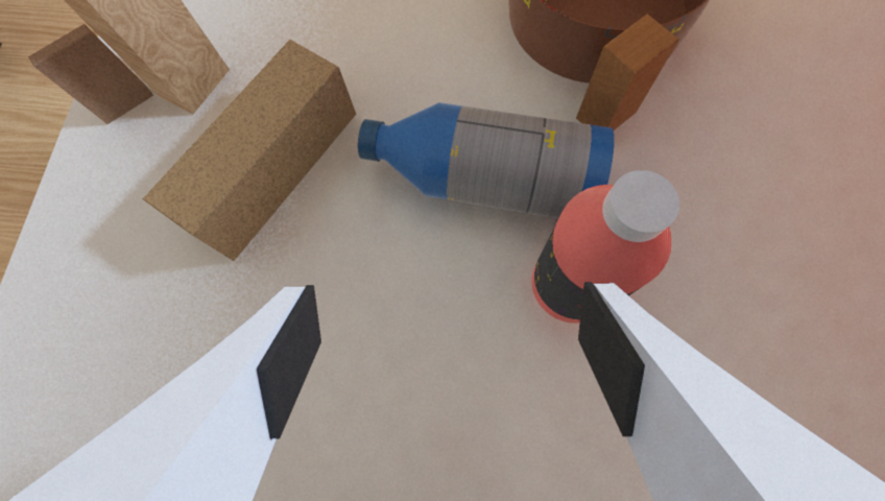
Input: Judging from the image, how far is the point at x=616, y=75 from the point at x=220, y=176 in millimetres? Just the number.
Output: 279
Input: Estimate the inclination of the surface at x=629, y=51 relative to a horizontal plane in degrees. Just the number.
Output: 0
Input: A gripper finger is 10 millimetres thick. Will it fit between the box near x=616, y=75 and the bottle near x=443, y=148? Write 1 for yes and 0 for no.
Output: 1
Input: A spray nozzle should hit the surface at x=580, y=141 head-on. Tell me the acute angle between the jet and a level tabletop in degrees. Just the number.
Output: 81
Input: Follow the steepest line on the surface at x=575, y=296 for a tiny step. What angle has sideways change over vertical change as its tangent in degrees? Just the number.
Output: 0
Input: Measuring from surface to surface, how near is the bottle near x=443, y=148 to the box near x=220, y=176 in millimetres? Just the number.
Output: 32
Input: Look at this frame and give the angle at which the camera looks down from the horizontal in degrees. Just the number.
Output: 72
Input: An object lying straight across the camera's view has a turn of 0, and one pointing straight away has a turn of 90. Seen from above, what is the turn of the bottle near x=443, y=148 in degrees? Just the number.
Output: 12
